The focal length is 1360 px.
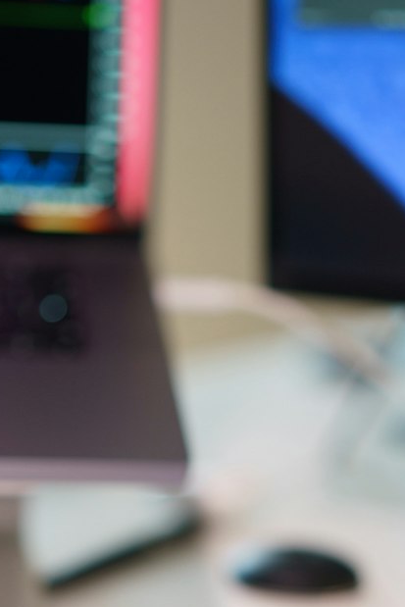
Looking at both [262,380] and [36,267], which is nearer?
[36,267]

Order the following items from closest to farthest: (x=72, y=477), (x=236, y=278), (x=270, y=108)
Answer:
(x=72, y=477), (x=270, y=108), (x=236, y=278)

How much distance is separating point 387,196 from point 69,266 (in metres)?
0.19

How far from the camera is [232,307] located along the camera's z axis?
1.34 meters

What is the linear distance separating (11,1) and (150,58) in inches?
3.3

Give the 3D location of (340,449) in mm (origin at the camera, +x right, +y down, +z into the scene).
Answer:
(98, 103, 961)

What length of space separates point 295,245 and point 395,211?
7 centimetres

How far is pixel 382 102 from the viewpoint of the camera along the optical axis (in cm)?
79

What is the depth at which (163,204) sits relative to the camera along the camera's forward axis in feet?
4.26

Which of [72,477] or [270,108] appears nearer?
[72,477]

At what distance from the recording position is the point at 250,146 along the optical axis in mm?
1352

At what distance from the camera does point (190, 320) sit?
1.36 metres

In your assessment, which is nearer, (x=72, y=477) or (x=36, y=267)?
(x=72, y=477)

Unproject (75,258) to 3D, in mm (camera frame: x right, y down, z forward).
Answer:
(-73, -26, 790)

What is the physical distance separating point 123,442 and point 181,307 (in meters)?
0.51

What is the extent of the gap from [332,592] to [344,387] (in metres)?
0.44

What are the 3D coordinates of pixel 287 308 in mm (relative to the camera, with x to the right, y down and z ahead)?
(77, 5, 1246)

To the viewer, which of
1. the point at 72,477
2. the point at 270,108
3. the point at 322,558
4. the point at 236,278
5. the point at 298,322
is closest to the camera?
the point at 72,477

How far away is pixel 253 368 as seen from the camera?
121cm

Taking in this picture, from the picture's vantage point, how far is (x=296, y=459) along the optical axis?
0.94m

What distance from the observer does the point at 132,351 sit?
710mm

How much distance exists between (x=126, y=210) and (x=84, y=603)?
238 millimetres

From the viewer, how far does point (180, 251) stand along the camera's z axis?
1.31 m
